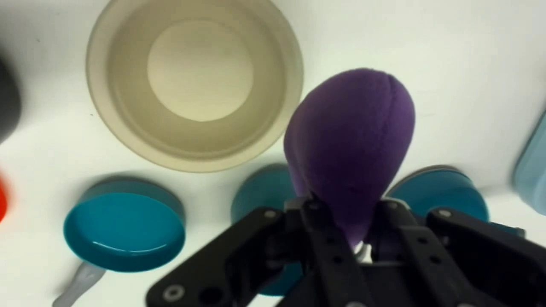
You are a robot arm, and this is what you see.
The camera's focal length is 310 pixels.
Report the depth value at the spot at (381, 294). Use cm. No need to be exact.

Its depth is about 9 centimetres.

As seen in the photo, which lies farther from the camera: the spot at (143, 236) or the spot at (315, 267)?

The spot at (143, 236), it's more distant.

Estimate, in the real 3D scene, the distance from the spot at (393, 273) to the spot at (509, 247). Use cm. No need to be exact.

Somewhere around 4 centimetres.

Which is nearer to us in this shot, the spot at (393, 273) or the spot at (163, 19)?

the spot at (393, 273)

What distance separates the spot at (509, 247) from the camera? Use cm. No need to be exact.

I'd estimate 10 centimetres.

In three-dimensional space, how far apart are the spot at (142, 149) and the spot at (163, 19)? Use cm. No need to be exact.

Best guess: 11 centimetres.

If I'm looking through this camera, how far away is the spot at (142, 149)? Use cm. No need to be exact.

That's 27 centimetres.

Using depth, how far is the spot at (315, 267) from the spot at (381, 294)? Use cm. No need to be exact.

Just about 2 centimetres.

